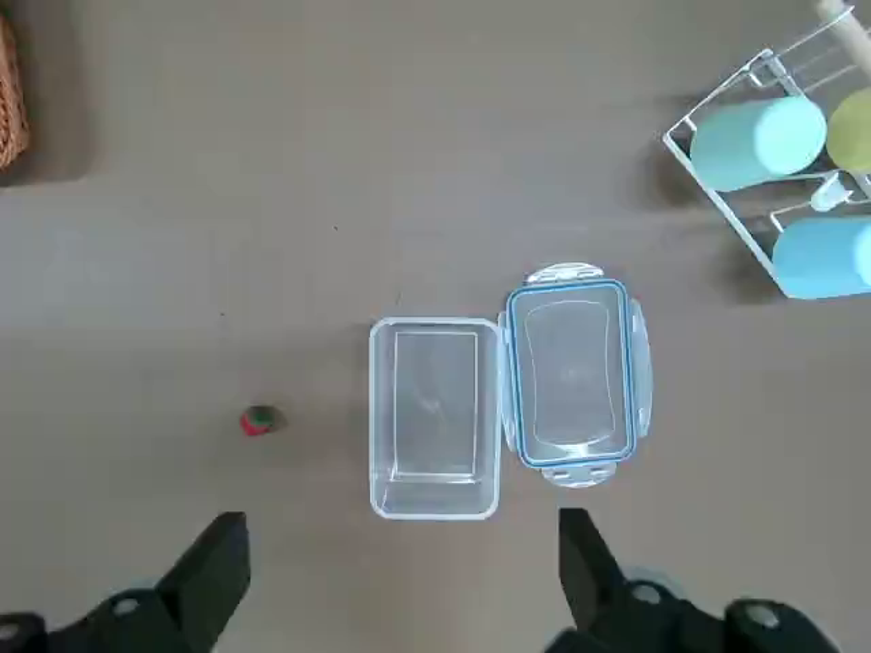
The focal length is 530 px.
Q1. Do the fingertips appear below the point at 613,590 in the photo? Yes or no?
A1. No.

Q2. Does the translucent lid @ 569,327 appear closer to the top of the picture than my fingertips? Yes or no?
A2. Yes.

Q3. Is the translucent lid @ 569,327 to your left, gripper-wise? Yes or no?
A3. no

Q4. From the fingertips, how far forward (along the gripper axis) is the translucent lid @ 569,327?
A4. Around 42.3 centimetres to go.

